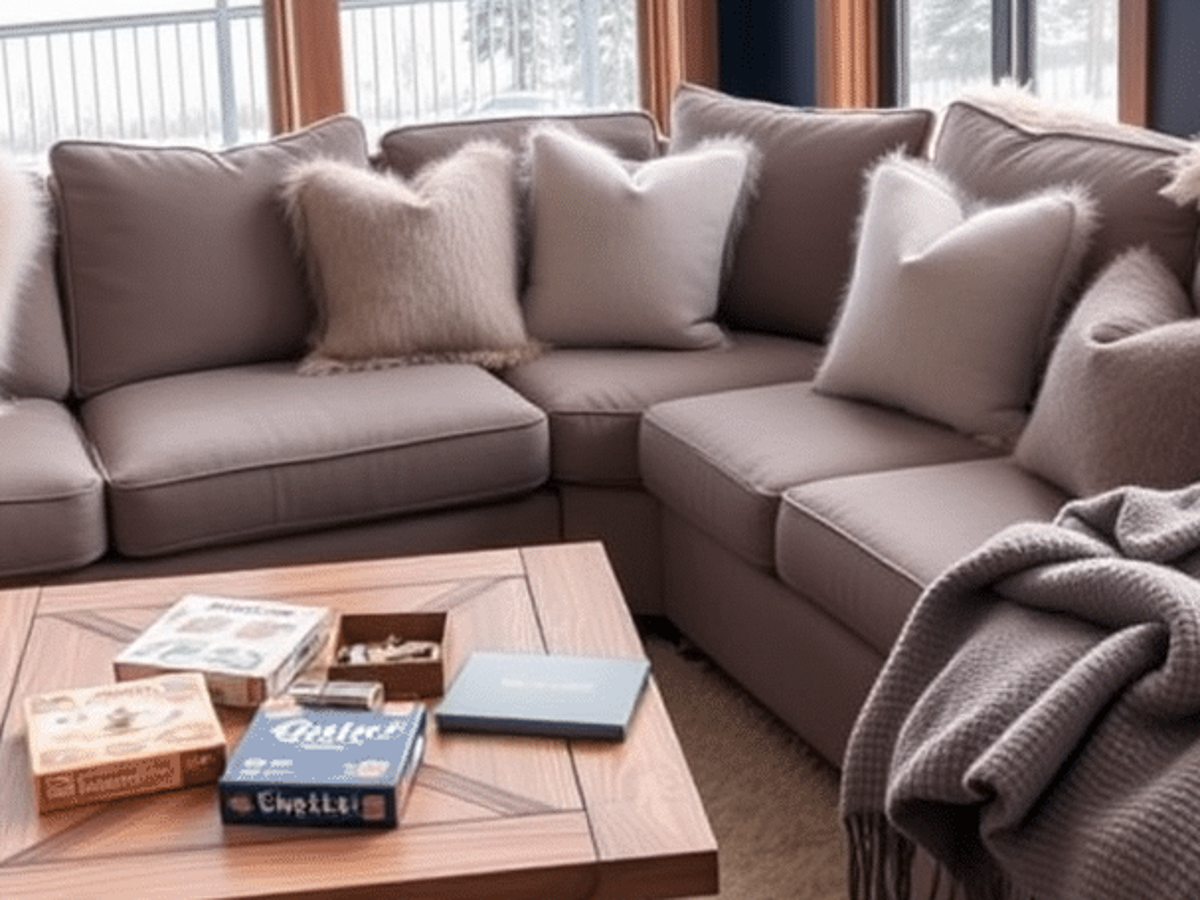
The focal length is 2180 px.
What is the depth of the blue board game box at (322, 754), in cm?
235.2
